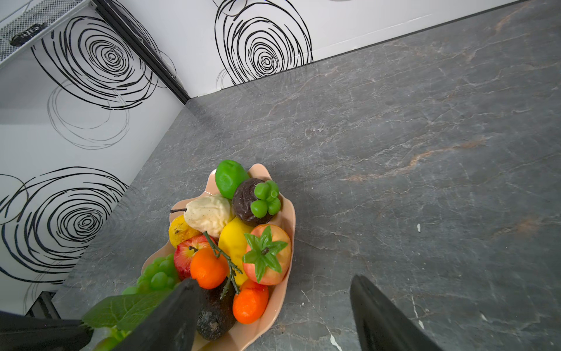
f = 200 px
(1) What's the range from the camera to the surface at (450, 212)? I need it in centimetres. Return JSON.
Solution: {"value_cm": 21.9}
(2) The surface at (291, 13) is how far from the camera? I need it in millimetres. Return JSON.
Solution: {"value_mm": 488}
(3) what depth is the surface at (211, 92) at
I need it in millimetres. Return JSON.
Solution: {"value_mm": 794}
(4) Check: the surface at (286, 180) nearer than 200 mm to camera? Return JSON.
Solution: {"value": false}
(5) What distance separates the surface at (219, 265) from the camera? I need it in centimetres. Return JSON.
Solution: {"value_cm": 21.7}
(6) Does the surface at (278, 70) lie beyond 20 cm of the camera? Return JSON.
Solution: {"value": true}
